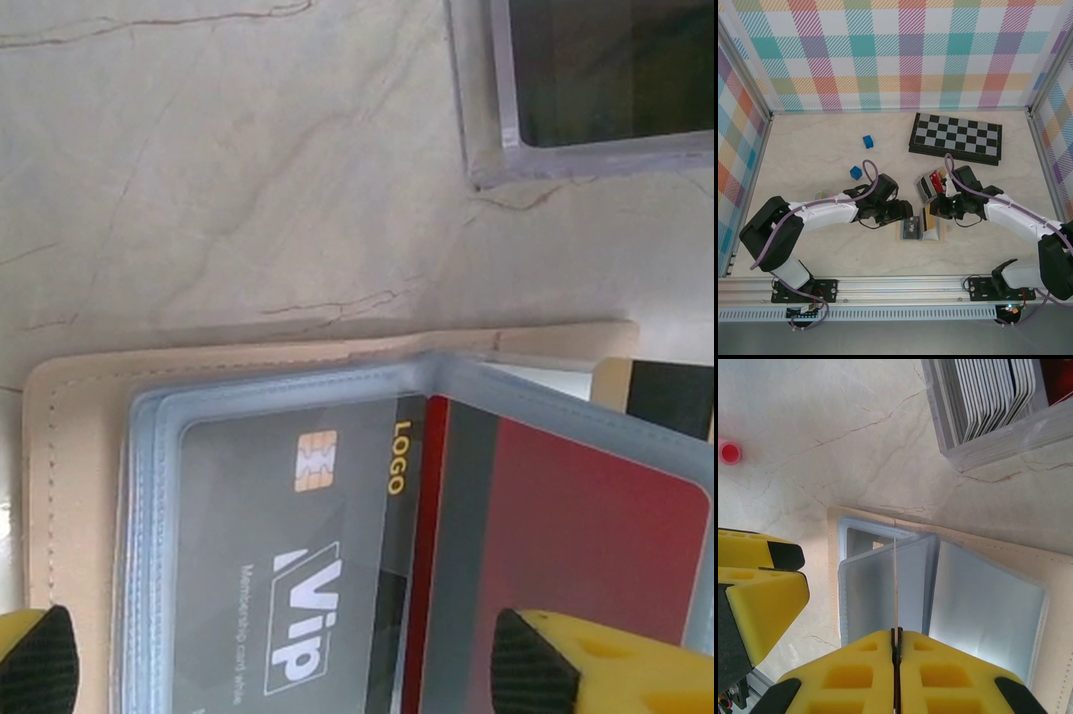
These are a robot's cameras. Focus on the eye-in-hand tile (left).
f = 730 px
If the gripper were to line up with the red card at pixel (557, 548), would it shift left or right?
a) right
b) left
a
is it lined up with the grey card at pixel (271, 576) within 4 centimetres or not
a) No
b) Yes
b
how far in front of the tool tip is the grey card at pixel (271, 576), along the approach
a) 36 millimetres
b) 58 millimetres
a
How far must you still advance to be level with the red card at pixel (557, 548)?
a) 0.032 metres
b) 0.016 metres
a
